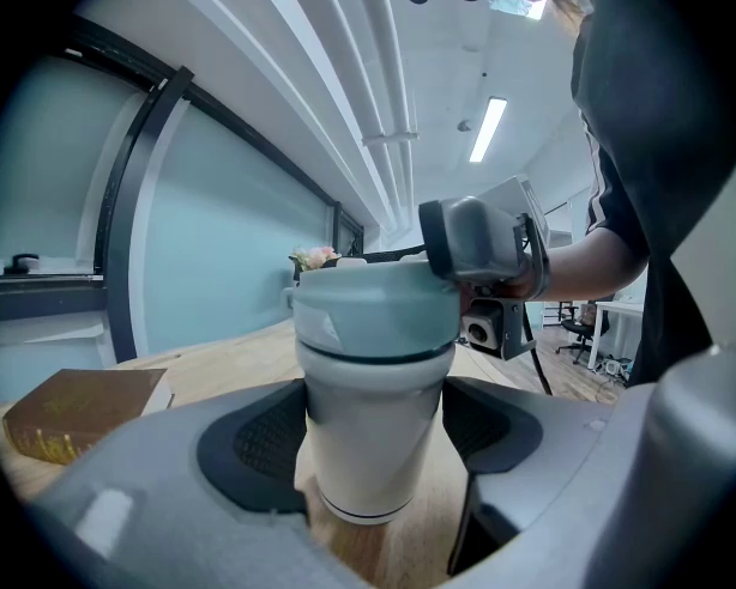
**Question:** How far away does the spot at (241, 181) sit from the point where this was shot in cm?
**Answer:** 80.5

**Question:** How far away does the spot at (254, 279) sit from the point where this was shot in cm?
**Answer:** 98.2

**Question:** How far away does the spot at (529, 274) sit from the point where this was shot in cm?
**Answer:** 10.8

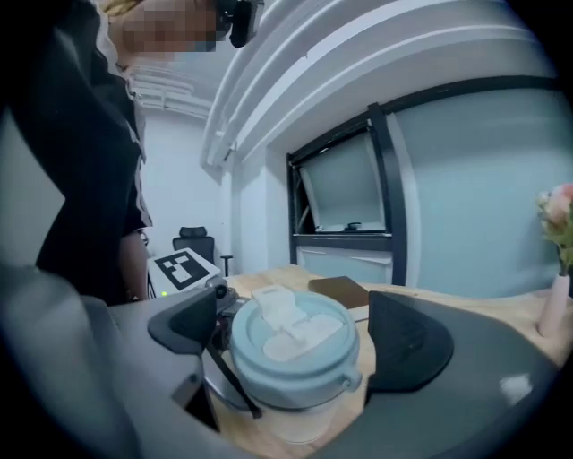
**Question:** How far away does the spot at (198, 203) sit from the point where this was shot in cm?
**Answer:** 173.4

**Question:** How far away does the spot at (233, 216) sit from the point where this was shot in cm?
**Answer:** 169.1

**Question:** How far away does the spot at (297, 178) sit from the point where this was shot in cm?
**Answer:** 135.9

